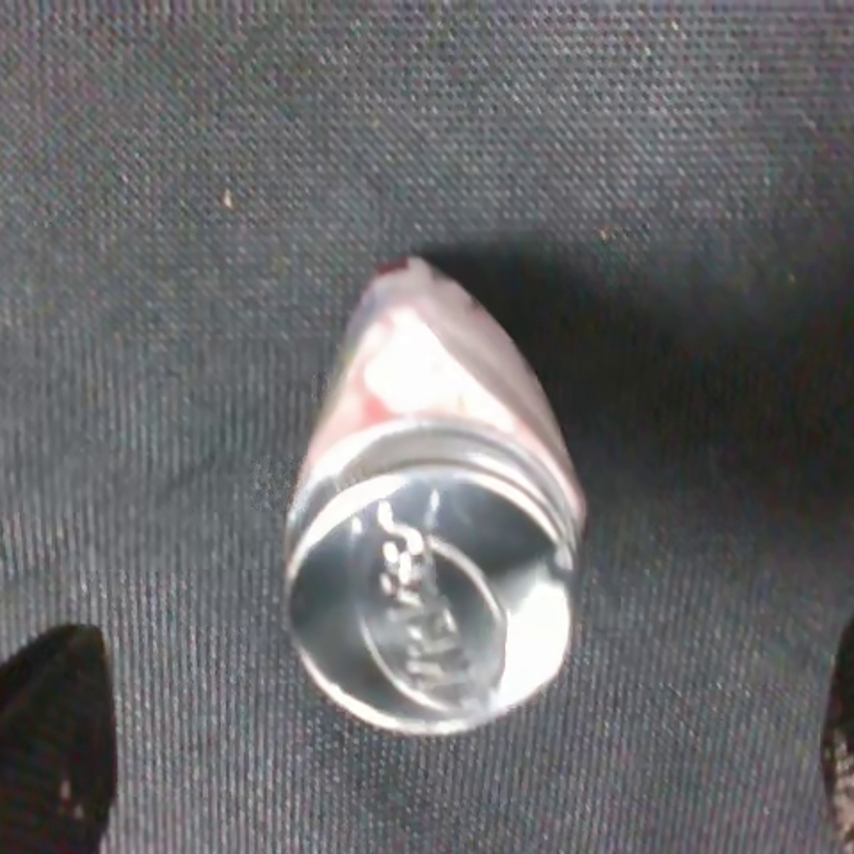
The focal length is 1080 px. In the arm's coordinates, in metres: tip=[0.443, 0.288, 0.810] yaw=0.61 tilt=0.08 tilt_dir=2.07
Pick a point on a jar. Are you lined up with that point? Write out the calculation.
Jar: at (433, 536)
Spot straight below the gripper: (460, 696)
Offset right in the picture ≈ -0.003 m
Offset up in the picture ≈ 0.022 m
Picture right, in the arm's axes = (cos(yaw), sin(yaw)) = (cos(0.61), sin(0.61)) = (0.820, 0.573)
Picture up, in the arm's axes = (-sin(yaw), cos(yaw)) = (-0.573, 0.820)
Move = offset right × picture right + offset up × picture up = -0.003 × (0.820, 0.573) + 0.022 × (-0.573, 0.820) = (-0.015, 0.016) m
Target = tip + move = (0.443, 0.288) + (-0.015, 0.016) = (0.428, 0.304) m
Length of the move = √((-0.015)² + 0.016²) = 0.022 m
Lined up (within 0.02 m)? 0.022 ≥ 0.02, so no
